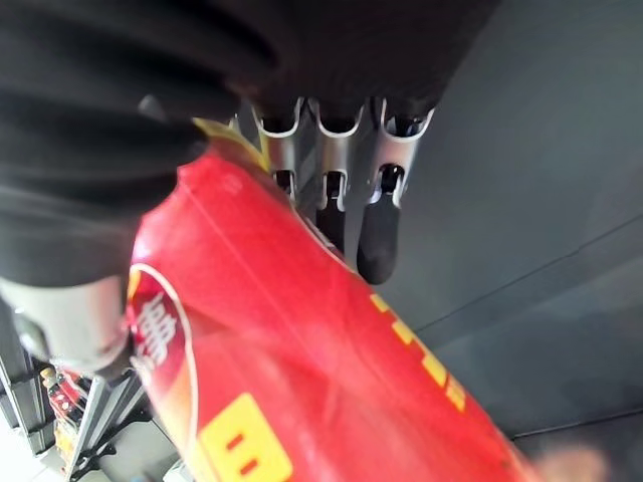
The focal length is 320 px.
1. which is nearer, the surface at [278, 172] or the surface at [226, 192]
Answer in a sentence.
I'd say the surface at [226, 192].
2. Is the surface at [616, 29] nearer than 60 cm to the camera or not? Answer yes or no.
Yes
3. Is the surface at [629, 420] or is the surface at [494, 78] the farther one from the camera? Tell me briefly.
Probably the surface at [629, 420].
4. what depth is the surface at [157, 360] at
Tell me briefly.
Around 8.1 cm.
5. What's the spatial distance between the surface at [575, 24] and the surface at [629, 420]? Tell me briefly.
Around 43.1 cm, point to point.
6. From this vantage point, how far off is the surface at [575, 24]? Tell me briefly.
Looks like 26.7 cm.
